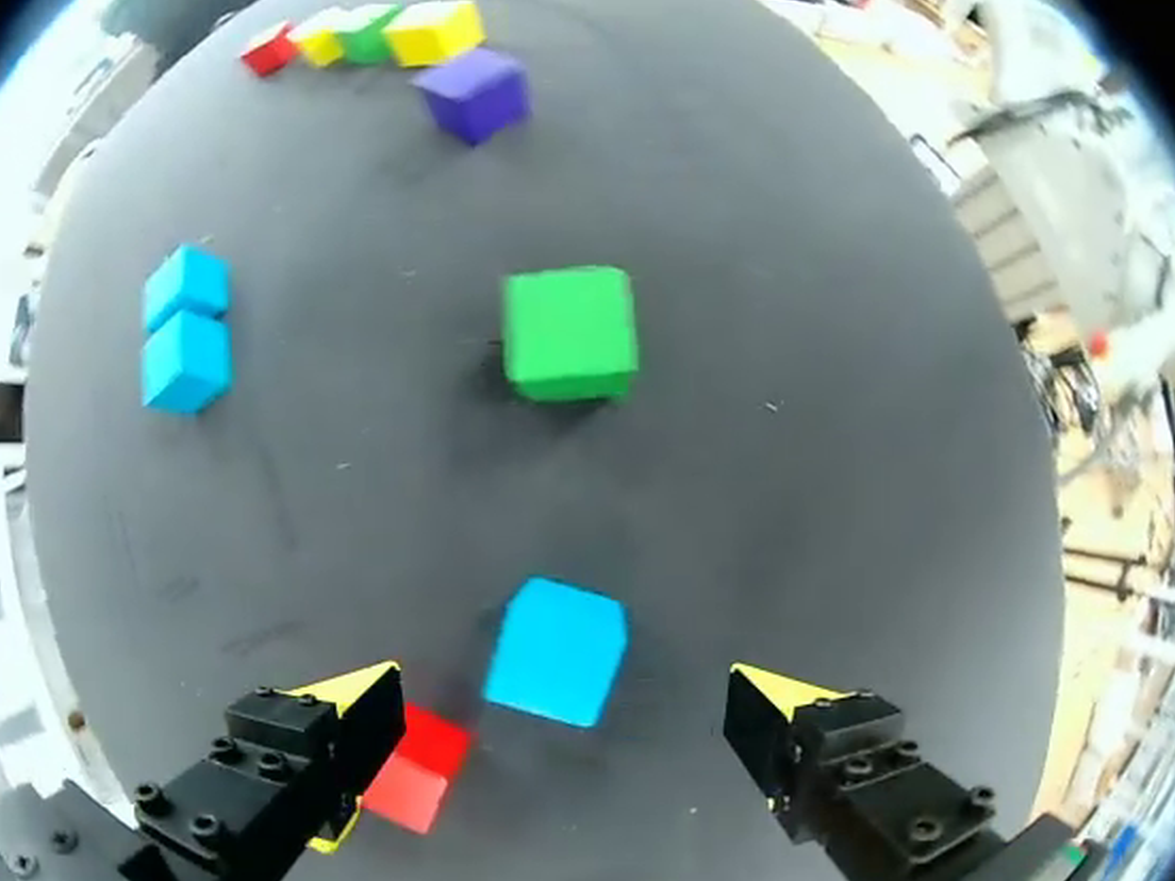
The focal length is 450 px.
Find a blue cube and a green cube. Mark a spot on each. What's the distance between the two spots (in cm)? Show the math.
Blue cube: at (565, 635), depth ≈ 10.7 cm
Green cube: at (569, 318), depth ≈ 10.2 cm
Offset in the image plane ≈ 7.7 cm
Depth offset = 10.7 − 10.2 = 0.5 cm
Distance = √(offset in the image plane² + depth offset²) = √(7.7² + 0.5²) = 7.7 cm
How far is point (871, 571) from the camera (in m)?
0.126
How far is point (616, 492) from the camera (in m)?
0.133
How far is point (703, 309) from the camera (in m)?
0.128
